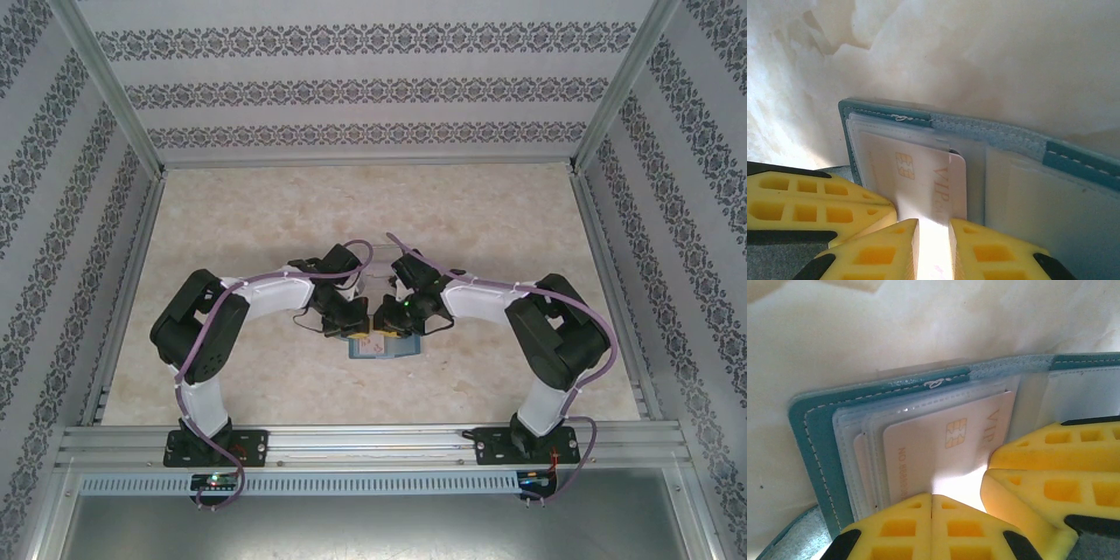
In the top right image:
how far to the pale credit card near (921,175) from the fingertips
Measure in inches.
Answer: 0.9 in.
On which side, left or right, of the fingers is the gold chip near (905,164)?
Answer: Left.
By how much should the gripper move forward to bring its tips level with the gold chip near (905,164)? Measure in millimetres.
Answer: 14 mm.
